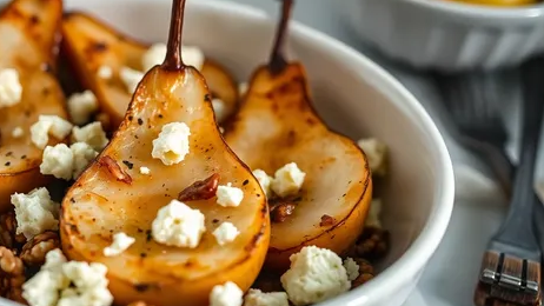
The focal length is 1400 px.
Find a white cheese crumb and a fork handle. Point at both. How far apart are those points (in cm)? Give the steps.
White cheese crumb: pixel (70, 288), depth ≈ 44.9 cm
Fork handle: pixel (528, 154), depth ≈ 60.8 cm
Offset across the image ≈ 19.2 cm
Depth offset = 60.8 − 44.9 = 15.9 cm
Distance = √(offset across the image² + depth offset²) = √(19.2² + 15.9²) = 24.9 cm
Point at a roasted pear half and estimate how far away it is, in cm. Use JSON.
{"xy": [163, 183], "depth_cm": 49.0}
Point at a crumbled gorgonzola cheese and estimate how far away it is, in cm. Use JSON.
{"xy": [314, 277], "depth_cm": 46.8}
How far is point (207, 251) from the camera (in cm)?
45.9
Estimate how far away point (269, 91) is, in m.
0.556
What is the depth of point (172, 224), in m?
0.460
